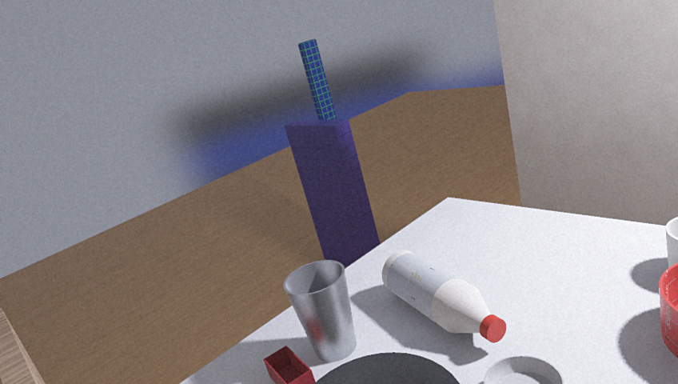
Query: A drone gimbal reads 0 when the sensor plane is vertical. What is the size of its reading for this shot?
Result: 20°.
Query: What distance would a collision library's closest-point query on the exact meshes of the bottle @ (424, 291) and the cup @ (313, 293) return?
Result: 80 mm.
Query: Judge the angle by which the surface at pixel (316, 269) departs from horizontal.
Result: 84°.
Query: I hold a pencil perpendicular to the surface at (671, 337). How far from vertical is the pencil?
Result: 90°.
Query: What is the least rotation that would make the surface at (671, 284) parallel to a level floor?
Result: 90°.
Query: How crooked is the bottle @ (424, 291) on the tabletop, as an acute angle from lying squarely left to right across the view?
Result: 63°.
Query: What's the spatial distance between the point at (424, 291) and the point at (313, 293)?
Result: 151 mm.
